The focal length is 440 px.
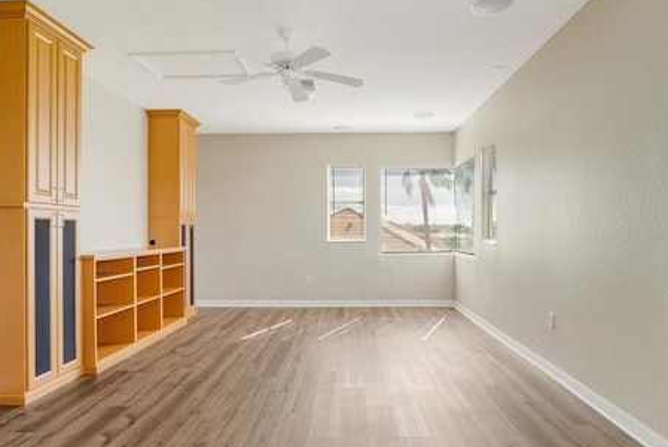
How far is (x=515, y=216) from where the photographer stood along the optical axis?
14.2ft

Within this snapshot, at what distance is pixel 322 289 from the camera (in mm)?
7016

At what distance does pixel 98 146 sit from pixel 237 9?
246 centimetres

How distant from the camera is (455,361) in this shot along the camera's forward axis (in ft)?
13.0

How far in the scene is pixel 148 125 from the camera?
5.72 m

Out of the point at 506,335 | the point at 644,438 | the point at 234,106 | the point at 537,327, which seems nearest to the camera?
the point at 644,438

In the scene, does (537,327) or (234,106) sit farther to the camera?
(234,106)

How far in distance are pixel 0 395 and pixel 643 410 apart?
399cm

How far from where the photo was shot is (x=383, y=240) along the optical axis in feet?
23.2

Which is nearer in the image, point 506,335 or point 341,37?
point 341,37

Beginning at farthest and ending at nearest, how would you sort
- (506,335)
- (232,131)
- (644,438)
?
(232,131) → (506,335) → (644,438)

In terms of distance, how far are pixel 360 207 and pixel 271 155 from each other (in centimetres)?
164

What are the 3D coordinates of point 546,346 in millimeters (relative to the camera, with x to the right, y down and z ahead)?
(1753, 1012, 3573)

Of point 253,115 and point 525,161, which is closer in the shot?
point 525,161

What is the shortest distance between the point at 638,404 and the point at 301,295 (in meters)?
5.12

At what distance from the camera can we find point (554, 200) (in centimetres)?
348

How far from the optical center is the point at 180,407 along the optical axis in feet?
9.62

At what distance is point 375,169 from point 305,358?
3.78 meters

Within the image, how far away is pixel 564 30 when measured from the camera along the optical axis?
3294mm

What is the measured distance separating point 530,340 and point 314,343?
6.94 ft

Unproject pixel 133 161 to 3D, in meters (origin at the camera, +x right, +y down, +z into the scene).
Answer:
(-2.39, -0.73, 5.35)

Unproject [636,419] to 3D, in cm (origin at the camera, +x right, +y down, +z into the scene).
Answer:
(168, 109, 240)

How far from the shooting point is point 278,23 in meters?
3.31
